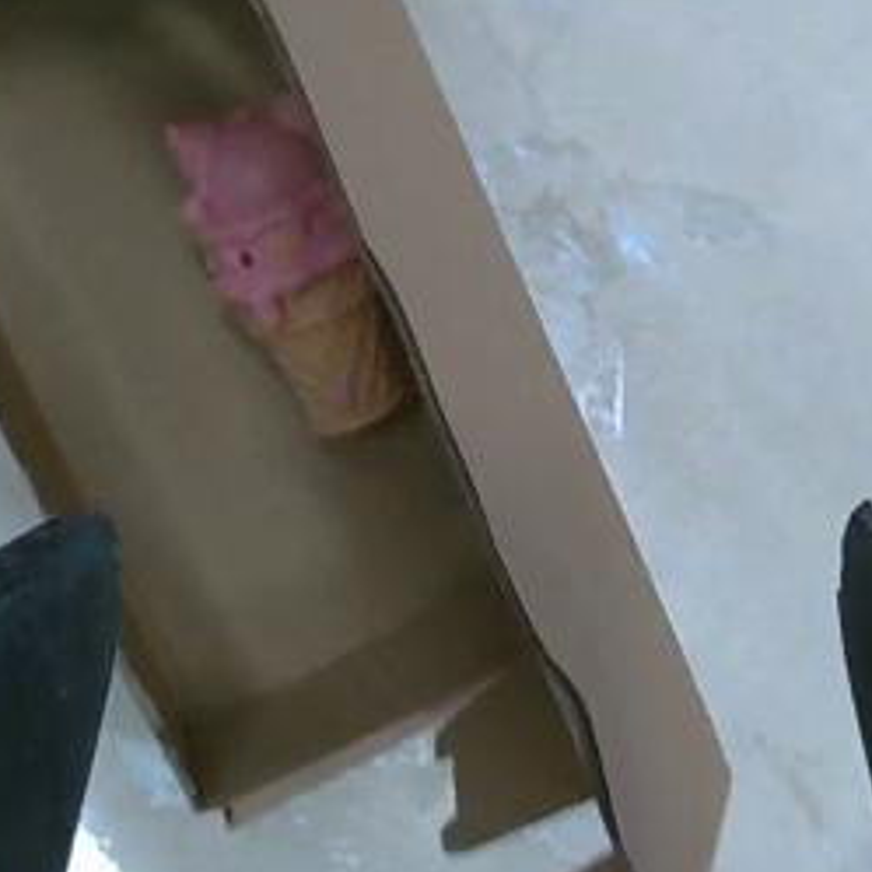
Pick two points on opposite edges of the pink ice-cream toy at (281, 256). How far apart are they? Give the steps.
Actual span: about 7.3 cm
Opposite edges: (224, 116), (352, 430)
Span in the image = sqrt((352 - 224)^2 + (430 - 116)^2) = 339 px
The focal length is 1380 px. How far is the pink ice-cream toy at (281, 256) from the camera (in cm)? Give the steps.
Distance = focal length * actual span / span in the image = 1380 * 7.3 / 339 = 29.7 cm
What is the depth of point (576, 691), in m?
0.159
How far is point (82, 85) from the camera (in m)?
0.308
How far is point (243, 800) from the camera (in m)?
0.276
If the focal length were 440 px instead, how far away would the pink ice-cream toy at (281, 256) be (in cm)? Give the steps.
Distance = focal length * actual span / span in the image = 440 * 7.3 / 339 = 9.5 cm
